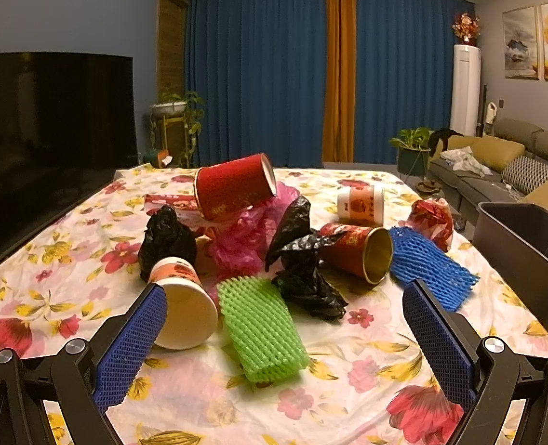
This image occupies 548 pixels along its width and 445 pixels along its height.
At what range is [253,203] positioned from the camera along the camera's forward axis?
1.133ft

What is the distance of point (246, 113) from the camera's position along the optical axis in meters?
3.227

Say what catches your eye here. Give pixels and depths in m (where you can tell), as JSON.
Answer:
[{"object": "tipped paper cup", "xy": [182, 308], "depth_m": 0.251}, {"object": "green foam net", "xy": [261, 332]}]

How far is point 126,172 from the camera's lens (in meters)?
0.802

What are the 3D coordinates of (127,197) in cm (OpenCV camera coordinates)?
(-33.7, -5.4, 61.5)

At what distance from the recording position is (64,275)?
337mm

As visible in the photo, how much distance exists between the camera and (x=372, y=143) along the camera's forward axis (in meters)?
3.253

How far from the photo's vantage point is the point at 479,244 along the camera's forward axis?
0.424 m

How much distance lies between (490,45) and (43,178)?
4263mm

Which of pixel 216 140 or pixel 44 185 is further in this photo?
pixel 216 140

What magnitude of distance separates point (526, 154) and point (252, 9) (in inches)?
127.35

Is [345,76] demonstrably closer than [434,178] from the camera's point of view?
No

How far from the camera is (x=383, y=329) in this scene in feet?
0.964

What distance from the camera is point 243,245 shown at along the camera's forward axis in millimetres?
345

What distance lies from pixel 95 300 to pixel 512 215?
0.693 meters

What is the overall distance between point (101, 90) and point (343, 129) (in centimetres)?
259.9

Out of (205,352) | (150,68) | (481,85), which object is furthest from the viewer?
(481,85)

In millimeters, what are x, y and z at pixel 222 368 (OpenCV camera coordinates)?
(-49, 138, 251)
